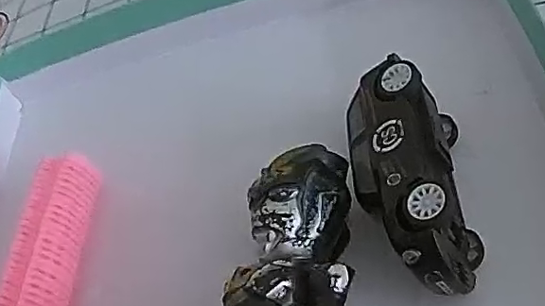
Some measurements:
1. State which way the black toy car at (400, 135) must move sideways for it to be horizontally centred in the photo.
left
2. Is a gripper opening of 0.06 meters wide enough to fit around the black toy car at (400, 135)? Yes or no?
yes
